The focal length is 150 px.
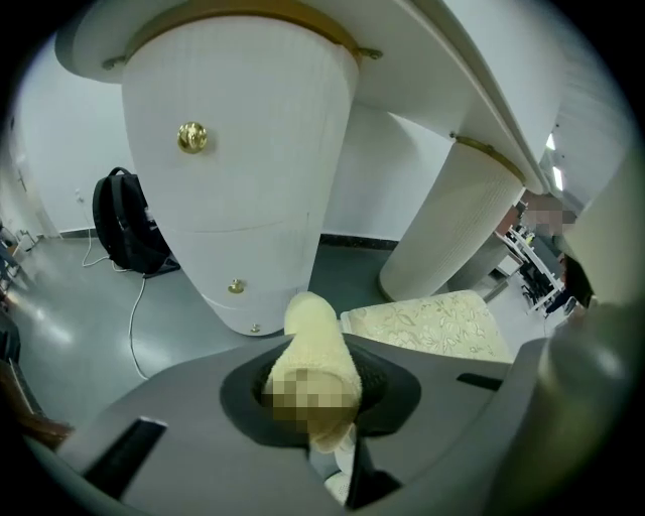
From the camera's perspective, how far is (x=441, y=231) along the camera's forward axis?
17.02 inches

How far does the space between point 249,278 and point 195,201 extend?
15.7 cm

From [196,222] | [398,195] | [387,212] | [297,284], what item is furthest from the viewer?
[387,212]

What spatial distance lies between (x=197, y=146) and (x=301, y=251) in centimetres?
23.2

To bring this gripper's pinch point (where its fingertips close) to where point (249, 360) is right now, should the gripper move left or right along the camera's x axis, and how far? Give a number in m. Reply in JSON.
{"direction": "left", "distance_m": 0.044}

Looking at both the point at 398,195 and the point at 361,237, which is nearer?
the point at 398,195

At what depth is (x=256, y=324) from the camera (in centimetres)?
39.7

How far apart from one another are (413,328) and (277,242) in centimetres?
23.6

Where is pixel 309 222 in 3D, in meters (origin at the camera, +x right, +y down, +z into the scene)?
(-0.017, -0.063, 0.256)

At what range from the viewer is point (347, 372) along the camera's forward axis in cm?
6.4

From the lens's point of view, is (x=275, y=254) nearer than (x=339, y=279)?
Yes

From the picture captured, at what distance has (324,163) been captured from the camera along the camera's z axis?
0.192 m

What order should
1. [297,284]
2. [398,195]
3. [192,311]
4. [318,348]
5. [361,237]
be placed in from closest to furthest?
1. [318,348]
2. [297,284]
3. [192,311]
4. [398,195]
5. [361,237]

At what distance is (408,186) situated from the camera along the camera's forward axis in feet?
2.283

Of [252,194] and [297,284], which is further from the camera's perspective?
[297,284]

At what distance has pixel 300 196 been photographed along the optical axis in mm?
198

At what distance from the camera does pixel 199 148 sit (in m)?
0.093

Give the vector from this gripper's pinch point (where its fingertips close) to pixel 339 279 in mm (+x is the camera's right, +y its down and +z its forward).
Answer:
(92, 55, 660)

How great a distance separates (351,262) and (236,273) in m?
0.709

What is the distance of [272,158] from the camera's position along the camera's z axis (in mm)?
138

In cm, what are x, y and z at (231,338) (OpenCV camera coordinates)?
(-33.1, 29.9, 48.4)

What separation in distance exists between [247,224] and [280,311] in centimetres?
30.4

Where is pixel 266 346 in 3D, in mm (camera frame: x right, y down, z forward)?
(-33, 55, 85)

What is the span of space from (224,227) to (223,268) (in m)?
0.083

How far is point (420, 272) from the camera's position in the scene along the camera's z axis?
0.548m

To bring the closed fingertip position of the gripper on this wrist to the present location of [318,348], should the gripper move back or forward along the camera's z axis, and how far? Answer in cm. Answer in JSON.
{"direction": "back", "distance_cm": 3.1}

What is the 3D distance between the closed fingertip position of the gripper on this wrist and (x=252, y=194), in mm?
158
